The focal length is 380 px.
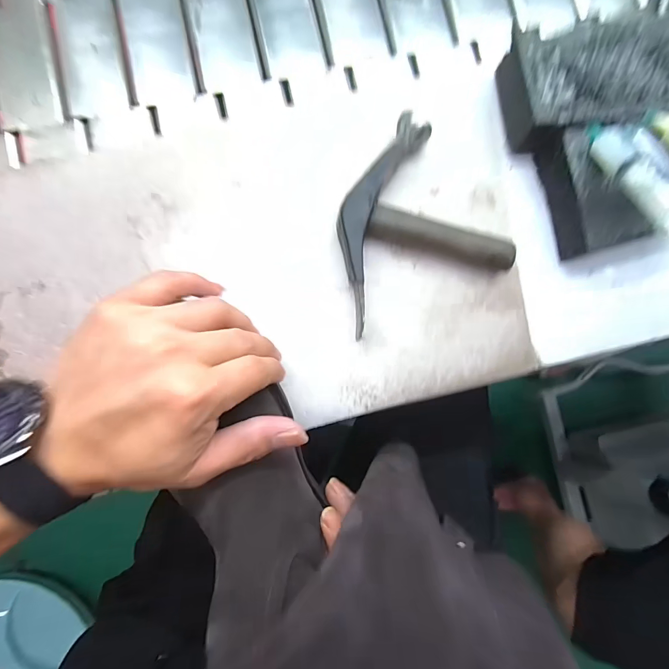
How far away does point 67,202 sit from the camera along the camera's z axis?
293 mm

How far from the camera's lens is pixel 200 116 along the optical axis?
1.205ft

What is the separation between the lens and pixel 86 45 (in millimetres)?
377

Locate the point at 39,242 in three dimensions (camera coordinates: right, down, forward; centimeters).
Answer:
(-22.3, -6.8, 28.6)

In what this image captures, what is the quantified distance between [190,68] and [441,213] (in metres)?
0.281

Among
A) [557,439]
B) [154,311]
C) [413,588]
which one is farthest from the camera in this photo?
[557,439]

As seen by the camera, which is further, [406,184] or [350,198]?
[406,184]

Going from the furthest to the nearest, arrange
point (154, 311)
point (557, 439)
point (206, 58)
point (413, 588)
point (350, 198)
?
point (557, 439) → point (206, 58) → point (350, 198) → point (154, 311) → point (413, 588)

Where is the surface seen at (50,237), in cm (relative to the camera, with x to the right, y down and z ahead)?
(-21.5, -7.1, 28.7)

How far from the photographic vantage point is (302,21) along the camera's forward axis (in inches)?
15.51

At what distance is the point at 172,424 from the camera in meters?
0.171

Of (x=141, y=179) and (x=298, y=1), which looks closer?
(x=141, y=179)

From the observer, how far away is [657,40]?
0.307m

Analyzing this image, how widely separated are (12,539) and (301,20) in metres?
0.477

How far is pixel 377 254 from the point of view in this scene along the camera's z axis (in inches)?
11.93

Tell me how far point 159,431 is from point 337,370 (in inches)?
5.68

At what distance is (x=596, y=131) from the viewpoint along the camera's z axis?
28.6 cm

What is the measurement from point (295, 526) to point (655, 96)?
38.8cm

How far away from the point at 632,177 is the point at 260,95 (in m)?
0.315

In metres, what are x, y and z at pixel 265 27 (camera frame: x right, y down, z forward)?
(-0.068, -0.295, 0.390)

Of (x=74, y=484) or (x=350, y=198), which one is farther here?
(x=350, y=198)

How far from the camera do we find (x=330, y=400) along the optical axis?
0.937ft

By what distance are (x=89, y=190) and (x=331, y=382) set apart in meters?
0.238
